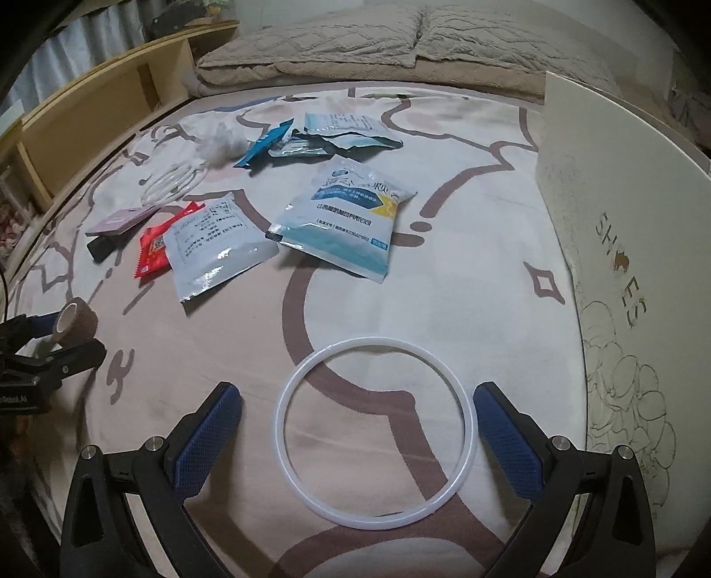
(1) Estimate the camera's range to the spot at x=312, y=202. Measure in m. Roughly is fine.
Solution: ~0.16 m
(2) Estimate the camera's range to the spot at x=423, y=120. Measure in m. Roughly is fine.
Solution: ~0.27 m
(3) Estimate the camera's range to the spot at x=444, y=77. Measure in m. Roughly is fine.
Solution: ~0.47 m
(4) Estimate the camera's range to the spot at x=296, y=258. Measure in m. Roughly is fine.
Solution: ~0.15 m
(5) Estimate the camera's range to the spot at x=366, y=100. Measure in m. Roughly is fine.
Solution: ~0.30 m
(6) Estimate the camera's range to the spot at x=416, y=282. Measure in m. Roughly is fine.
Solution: ~0.14 m
